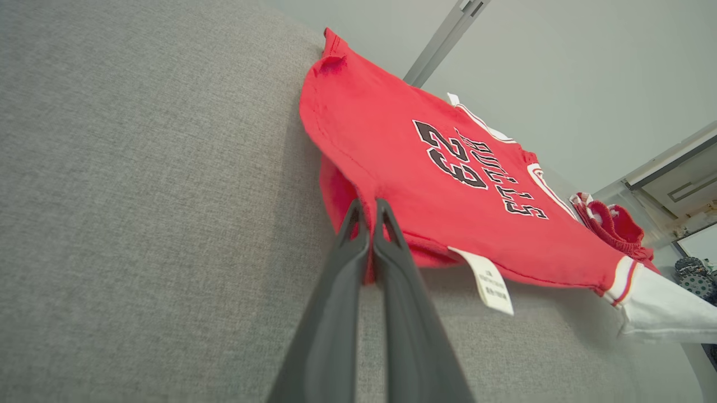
Is pixel [250, 383] nearer to the point the photo was taken from than pixel [504, 353]?
Answer:
Yes
Give me the range from the camera to pixel [167, 286]. I need it in millimeters. Just the number.
Answer:
119
distance from camera to pixel [559, 271], in millimeters? Just the number.
Answer:
223
Please report the distance between the lens and pixel [61, 51]. I need it in millimeters. Just the number.
Answer:
150
